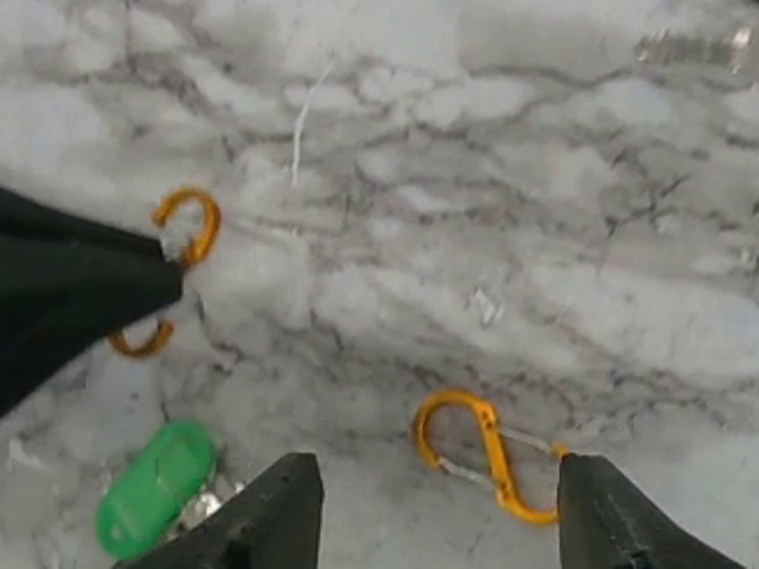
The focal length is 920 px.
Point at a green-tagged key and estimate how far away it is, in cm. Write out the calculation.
Pixel: (142, 505)
Endpoints: (104, 549), (206, 431)
Size in the image = sqrt((206 - 104)^2 + (549 - 431)^2) = 156 px
Real size: about 4.9 cm
Distance from the camera = focal length * real size / size in the image = 920 * 4.9 / 156 = 28.9 cm
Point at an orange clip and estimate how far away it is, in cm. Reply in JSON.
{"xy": [493, 435], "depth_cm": 25.0}
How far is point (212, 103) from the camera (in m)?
0.290
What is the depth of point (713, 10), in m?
0.255
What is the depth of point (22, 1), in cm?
31.3
